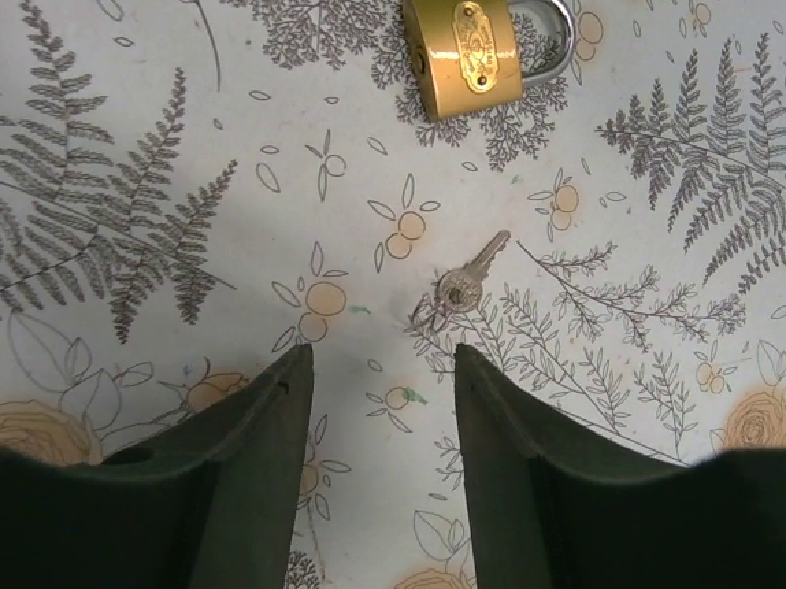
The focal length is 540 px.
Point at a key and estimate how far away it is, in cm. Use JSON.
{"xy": [459, 289], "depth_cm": 18.4}
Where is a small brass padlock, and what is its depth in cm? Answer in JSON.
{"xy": [459, 28], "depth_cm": 15.9}
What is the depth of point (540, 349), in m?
0.201
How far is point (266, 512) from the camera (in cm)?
9.2
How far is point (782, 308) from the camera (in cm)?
24.0
